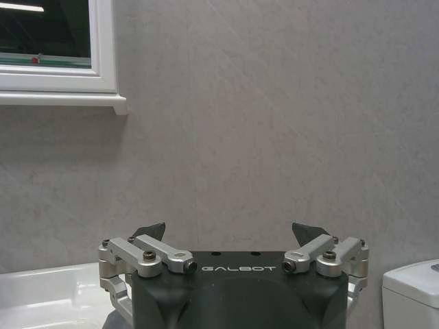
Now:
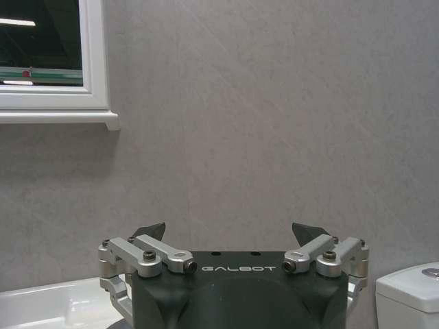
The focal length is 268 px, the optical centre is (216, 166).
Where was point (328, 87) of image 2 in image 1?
[342, 76]
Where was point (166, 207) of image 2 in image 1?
[173, 194]
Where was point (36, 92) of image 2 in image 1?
[44, 73]
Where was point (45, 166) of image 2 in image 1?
[53, 150]
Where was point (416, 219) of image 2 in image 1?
[427, 214]
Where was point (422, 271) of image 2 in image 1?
[432, 267]
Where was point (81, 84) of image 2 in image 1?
[90, 67]
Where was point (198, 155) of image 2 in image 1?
[206, 143]
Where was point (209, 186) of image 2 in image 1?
[217, 174]
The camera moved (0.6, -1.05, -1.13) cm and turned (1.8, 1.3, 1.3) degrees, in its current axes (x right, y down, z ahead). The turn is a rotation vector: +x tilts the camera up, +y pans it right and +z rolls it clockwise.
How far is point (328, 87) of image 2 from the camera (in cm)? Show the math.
In image 1: (342, 76)
Lens distortion: small
With the camera's turn undone = (342, 76) rotated by (-1.8, -1.3, -1.3) degrees = (332, 83)
Shift in x = 332 - 328 = 4 px, too small to triangulate
Estimated depth: about 90.4 cm
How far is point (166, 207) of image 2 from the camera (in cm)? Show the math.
In image 1: (173, 194)
Lens distortion: small
With the camera's turn undone = (173, 194) rotated by (-1.8, -1.3, -1.3) degrees = (167, 204)
Shift in y = 204 - 207 = -3 px, too small to triangulate
Estimated depth: about 72.1 cm
